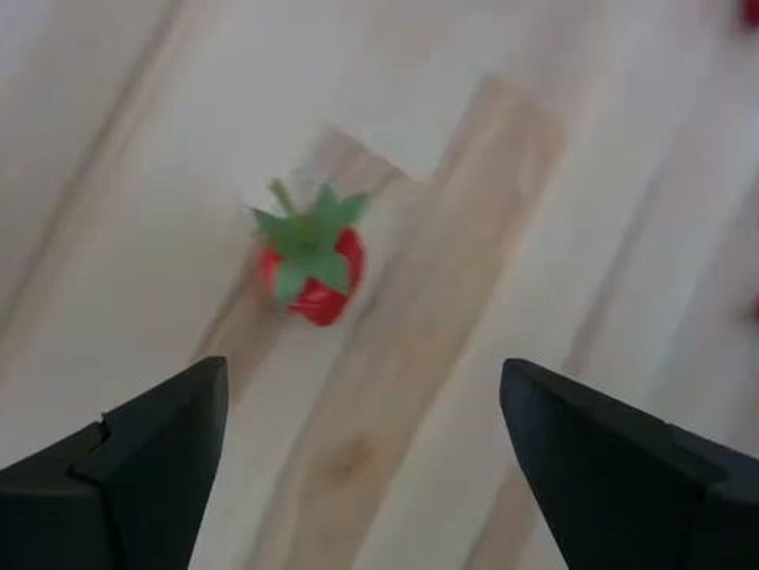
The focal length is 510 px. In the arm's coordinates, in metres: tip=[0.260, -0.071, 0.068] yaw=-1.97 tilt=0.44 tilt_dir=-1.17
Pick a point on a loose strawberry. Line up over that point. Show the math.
Loose strawberry: at (312, 262)
Where the gripper would land: (290, 340)
Gap right in the picture ≈ -0.002 m
Gap up in the picture ≈ 0.025 m
Picture right, in the arm's axes = (cos(yaw), sin(yaw)) = (cos(-1.97), sin(-1.97)) = (-0.389, -0.921)
Picture up, in the arm's axes = (-sin(yaw), cos(yaw)) = (0.921, -0.389)
Move = gap right × picture right + gap up × picture up = -0.002 × (-0.389, -0.921) + 0.025 × (0.921, -0.389) = (0.024, -0.008) m
New position = tip + move = (0.260, -0.071) + (0.024, -0.008) = (0.284, -0.079) m
Distance to move = √(0.024² + (-0.008)²) = 0.025 m
Lined up before moving (within 0.02 m)? 0.025 ≥ 0.02, so no
